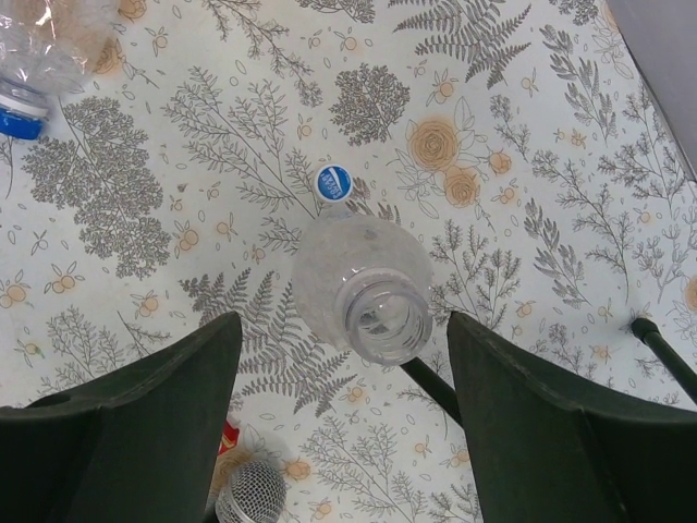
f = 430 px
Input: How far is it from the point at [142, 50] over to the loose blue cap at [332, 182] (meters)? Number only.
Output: 0.163
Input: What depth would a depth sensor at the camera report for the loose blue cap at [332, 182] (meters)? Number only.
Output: 0.315
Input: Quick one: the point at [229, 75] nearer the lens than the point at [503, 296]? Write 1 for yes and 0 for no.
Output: 1
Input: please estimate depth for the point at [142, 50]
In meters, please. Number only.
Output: 0.299
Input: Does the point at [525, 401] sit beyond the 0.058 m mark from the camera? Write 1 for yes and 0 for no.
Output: 1
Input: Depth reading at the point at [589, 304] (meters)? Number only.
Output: 0.376
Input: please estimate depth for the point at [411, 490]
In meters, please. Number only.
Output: 0.378
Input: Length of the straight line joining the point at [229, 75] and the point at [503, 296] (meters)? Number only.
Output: 0.279
